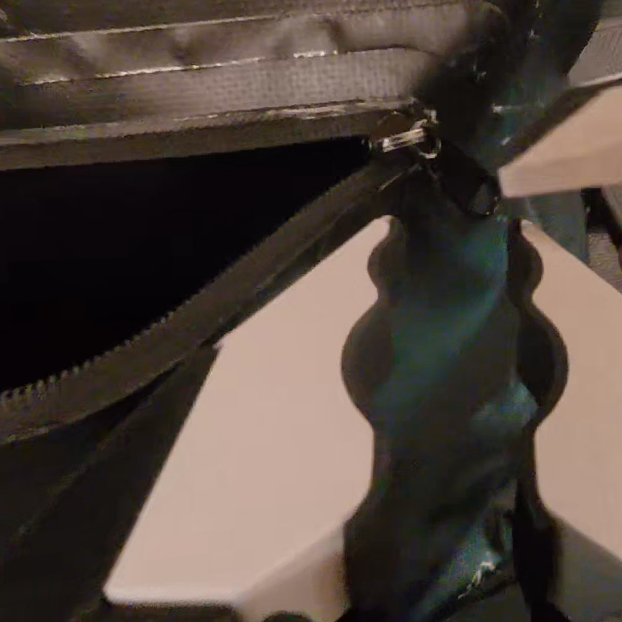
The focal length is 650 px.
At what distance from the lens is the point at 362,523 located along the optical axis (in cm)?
7.2

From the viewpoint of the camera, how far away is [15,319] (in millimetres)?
184

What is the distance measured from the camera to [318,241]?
0.464ft

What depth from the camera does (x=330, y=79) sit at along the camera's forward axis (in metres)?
0.143

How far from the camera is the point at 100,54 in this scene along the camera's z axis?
0.147 metres

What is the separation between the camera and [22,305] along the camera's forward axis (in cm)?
18.3

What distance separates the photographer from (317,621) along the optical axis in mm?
74

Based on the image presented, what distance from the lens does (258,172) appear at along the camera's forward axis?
173 millimetres
